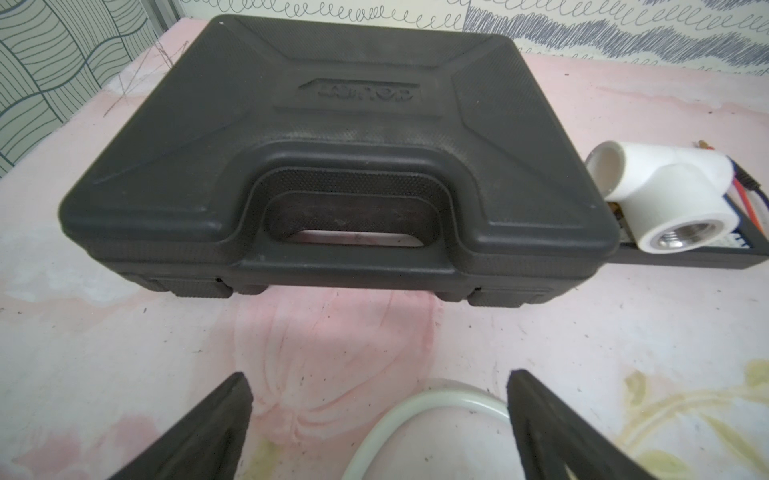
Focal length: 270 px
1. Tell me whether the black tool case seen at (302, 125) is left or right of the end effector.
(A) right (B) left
(B)
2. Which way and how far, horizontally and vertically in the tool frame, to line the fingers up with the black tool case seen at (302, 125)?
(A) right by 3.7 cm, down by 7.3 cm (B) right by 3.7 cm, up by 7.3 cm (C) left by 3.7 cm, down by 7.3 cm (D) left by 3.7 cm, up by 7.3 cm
(D)
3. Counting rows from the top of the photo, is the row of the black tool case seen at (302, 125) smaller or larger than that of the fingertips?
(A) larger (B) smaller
(B)
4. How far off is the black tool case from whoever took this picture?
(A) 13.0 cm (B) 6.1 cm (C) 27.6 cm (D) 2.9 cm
(A)
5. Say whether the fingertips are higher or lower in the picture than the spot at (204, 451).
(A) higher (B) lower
(A)
